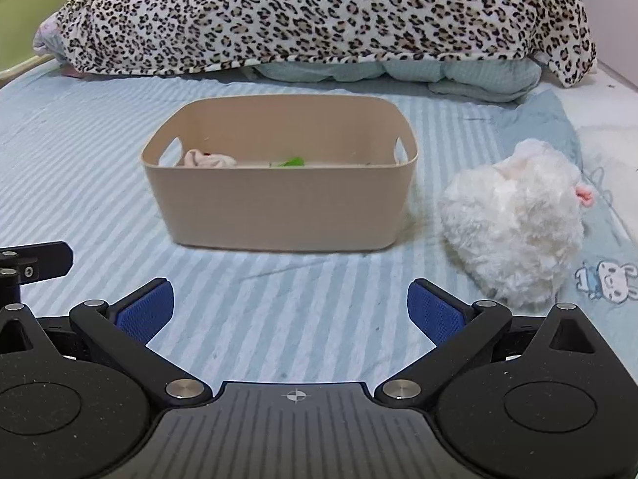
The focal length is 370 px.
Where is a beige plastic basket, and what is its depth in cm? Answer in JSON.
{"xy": [282, 206], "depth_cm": 36.0}
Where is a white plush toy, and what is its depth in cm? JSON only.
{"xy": [514, 231], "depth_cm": 30.6}
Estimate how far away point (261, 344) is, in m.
0.31
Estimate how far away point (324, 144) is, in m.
0.53
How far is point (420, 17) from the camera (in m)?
0.67
